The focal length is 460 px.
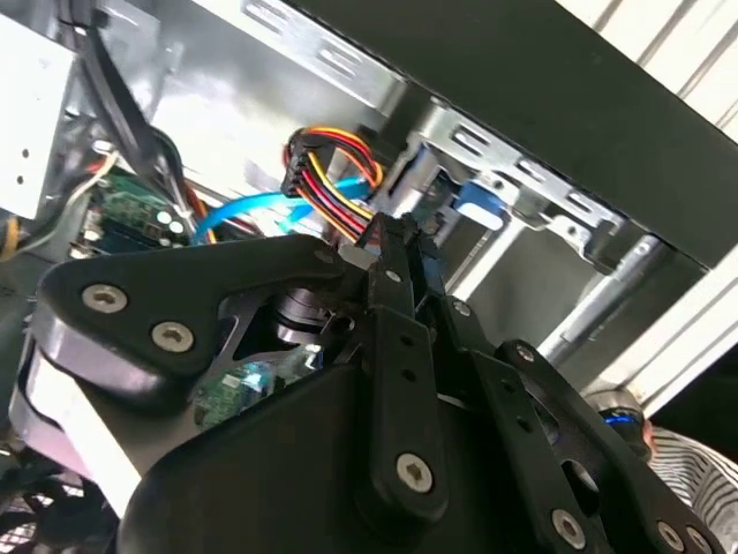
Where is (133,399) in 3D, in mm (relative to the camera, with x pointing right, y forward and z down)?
(-34, 66, 18)

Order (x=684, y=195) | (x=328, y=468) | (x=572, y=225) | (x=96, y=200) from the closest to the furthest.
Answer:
(x=328, y=468), (x=684, y=195), (x=572, y=225), (x=96, y=200)

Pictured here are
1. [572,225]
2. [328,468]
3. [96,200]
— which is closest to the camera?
[328,468]

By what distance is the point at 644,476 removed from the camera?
9.1cm

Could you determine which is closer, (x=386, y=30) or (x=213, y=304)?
(x=213, y=304)

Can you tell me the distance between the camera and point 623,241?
16.2 centimetres

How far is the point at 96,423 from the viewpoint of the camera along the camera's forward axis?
6.4 cm

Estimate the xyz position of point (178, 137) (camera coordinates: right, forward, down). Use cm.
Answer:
(-12.5, 30.2, -9.1)

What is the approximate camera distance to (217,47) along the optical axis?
0.276 meters

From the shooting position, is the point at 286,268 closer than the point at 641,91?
Yes

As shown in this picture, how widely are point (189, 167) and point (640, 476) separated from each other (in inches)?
12.02

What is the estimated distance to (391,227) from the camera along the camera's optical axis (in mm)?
145

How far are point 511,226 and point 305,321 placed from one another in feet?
0.324

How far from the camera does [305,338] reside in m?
0.108

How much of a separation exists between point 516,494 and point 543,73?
0.364ft

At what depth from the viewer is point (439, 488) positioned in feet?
0.209

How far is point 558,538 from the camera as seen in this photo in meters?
0.064

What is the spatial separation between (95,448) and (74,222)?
306mm

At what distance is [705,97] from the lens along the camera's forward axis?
12.24 inches

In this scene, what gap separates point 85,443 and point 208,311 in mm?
26

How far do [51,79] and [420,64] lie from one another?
109 mm

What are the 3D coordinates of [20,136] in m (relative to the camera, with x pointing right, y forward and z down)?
(-0.109, 0.142, -0.043)

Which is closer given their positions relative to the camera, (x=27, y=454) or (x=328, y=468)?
(x=328, y=468)
